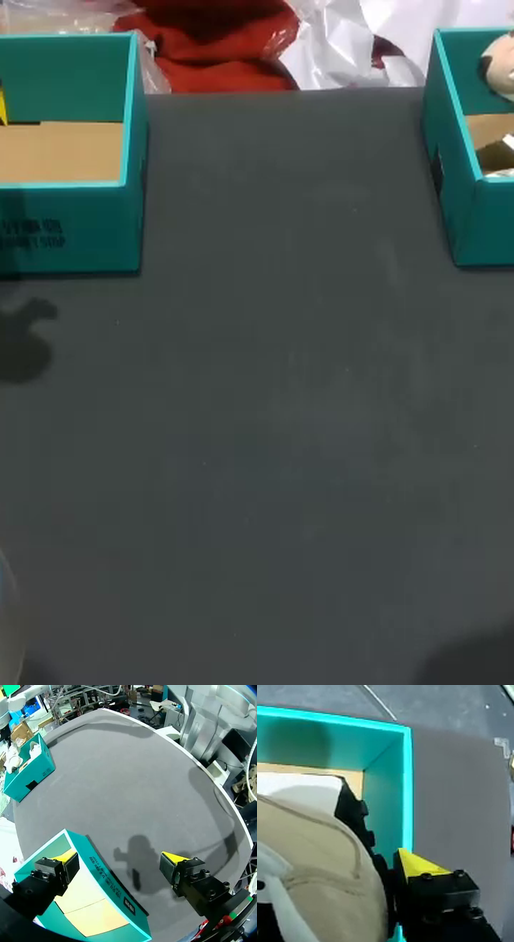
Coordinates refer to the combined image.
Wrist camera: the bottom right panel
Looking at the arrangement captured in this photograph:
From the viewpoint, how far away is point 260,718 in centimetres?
16.3

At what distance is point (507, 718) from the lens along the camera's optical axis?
1.486 metres

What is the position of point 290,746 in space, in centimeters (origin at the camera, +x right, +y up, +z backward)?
(-9.4, 6.4, -22.2)

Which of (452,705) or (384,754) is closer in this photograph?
(384,754)

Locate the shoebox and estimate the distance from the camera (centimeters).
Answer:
[387, 786], 22.8 centimeters

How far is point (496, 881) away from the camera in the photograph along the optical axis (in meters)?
0.397

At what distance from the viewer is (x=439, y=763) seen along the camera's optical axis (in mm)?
374

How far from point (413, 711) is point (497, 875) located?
1.059 meters

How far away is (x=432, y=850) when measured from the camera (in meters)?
0.359

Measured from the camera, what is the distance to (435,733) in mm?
377

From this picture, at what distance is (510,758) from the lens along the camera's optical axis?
4.717ft

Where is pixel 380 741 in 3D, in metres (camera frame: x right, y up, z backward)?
(-0.004, 0.064, -0.214)

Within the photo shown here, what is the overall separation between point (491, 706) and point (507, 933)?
153.9 centimetres

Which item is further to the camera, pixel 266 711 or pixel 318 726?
pixel 318 726

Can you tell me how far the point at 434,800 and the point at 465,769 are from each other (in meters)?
0.083

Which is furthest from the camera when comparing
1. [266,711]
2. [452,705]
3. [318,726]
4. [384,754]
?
[452,705]

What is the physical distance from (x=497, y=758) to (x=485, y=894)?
0.244 m

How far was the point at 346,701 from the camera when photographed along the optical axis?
3.603ft
